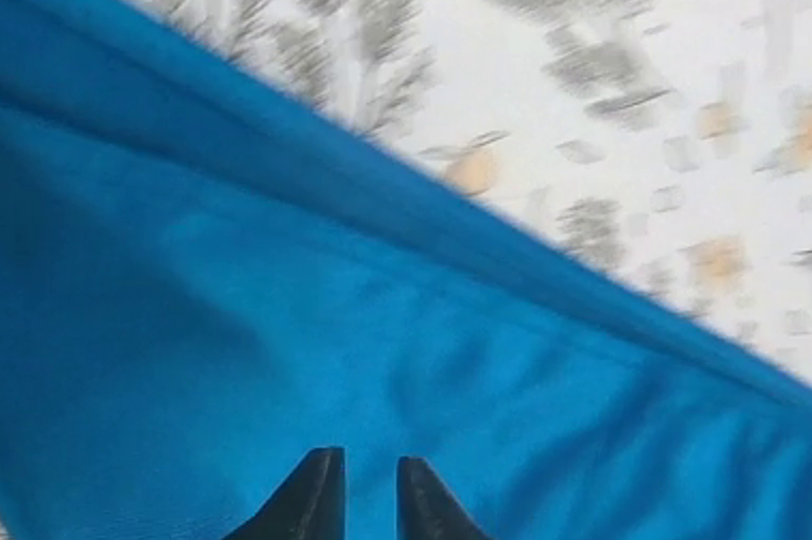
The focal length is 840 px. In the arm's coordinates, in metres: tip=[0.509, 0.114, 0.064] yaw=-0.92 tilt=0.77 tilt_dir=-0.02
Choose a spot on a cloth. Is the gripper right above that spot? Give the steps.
Cloth: pixel (142, 281)
Going straight down, the gripper lands at: (284, 412)
Offset right in the picture ≈ -0.028 m
Offset up in the picture ≈ 0.030 m
Picture right, in the arm's axes = (cos(yaw), sin(yaw)) = (cos(-0.92), sin(-0.92)) = (0.606, -0.796)
Picture up, in the arm's axes = (-sin(yaw), cos(yaw)) = (0.796, 0.606)
Move = offset right × picture right + offset up × picture up = -0.028 × (0.606, -0.796) + 0.030 × (0.796, 0.606) = (0.007, 0.040) m
Goal = tip + move = (0.509, 0.114) + (0.007, 0.040) = (0.516, 0.154) m
Length of the move = √(0.007² + 0.040²) = 0.041 m
Lined up (within 0.02 m)? 0.041 ≥ 0.02, so no
